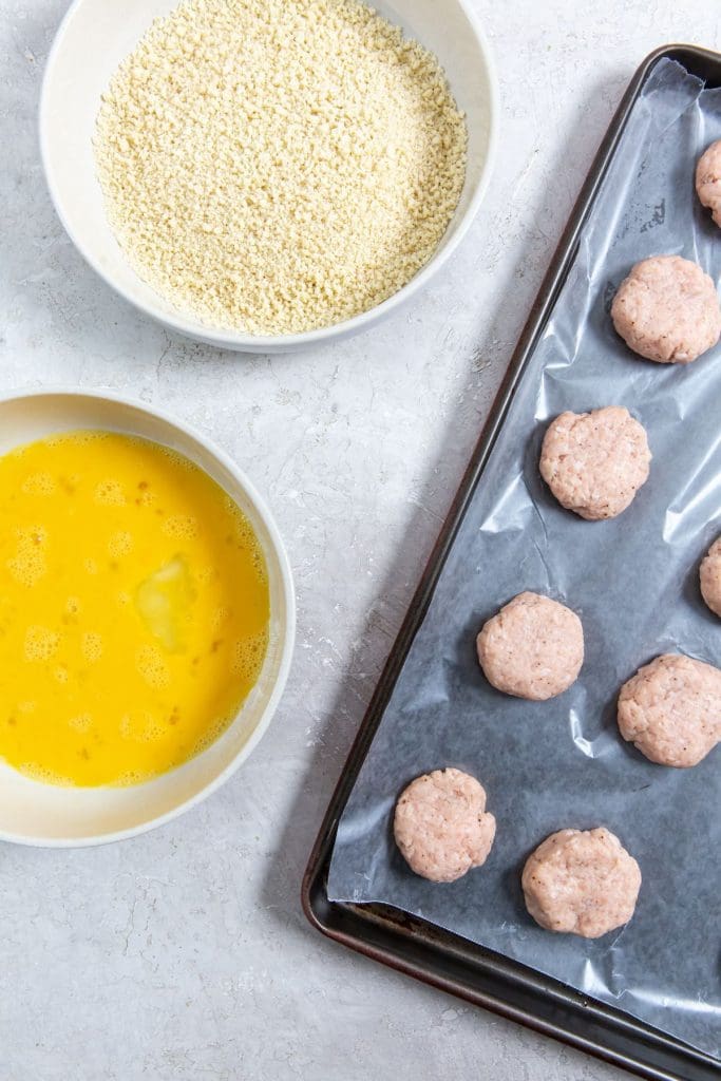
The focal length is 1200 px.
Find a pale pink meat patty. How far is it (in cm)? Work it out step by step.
Location: (581, 883)
Opposite edges: (522, 883), (640, 884)
Apparent size = sqrt((640 - 522)^2 + (884 - 883)^2) = 118 px
Physical size ≈ 4.5 cm
Distance from the camera = focal length * physical size / apparent size = 1200 * 4.5 / 118 = 45.8 cm
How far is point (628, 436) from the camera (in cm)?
46.1
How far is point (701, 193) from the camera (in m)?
0.468
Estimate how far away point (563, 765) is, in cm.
46.9
